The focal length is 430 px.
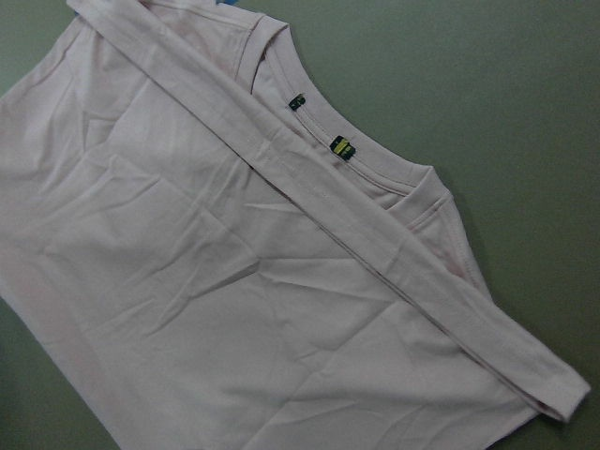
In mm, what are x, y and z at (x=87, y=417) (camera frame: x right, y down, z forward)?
(-198, 180, 401)

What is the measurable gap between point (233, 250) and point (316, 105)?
12.9cm

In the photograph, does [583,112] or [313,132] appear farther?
[313,132]

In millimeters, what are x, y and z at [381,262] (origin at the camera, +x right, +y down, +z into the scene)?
(56, 28, 306)

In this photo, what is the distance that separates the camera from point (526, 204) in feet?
0.899

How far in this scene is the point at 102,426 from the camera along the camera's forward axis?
15.54 inches

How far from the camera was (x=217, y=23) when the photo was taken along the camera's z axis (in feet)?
1.132

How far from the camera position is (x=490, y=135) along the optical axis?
0.281 meters

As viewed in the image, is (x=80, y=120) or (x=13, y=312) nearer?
(x=80, y=120)

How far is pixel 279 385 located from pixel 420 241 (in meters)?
0.154

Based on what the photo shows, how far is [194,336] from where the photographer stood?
359 mm

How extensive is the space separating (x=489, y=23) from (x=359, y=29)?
0.282ft

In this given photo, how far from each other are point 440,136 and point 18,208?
398 mm

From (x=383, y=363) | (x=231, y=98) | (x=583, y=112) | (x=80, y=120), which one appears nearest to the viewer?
(x=583, y=112)

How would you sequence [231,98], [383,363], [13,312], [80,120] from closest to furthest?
[383,363], [231,98], [80,120], [13,312]

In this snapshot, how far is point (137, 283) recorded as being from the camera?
0.378m

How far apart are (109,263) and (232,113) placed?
0.177 meters

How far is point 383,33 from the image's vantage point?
0.303 m

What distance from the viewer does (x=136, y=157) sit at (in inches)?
14.84

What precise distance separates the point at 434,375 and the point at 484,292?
2.60 inches

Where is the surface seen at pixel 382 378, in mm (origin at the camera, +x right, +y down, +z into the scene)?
(57, 110, 307)

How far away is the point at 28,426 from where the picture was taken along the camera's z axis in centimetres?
42.9
